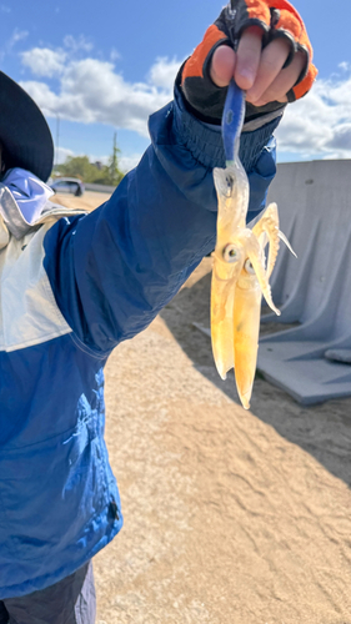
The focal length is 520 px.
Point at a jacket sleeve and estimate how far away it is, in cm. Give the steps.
Pixel: (149, 230)
Endpoints: (69, 325), (276, 120)
Apparent span = √((276 − 69)² + (325 − 120)²) = 291 px
Actual span ≈ 34.0 cm
Distance = focal length × actual span ÷ apparent span = 520 × 34.0 ÷ 291 = 60.8 cm
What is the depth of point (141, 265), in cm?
59.9
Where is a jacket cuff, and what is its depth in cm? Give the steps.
Pixel: (212, 137)
Endpoints: (174, 126), (261, 150)
Apparent span = √((261 − 174)² + (150 − 126)²) = 90 px
Actual span ≈ 9.2 cm
Distance = focal length × actual span ÷ apparent span = 520 × 9.2 ÷ 90 = 53.2 cm
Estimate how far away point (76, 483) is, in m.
0.722
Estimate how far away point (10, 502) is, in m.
0.685
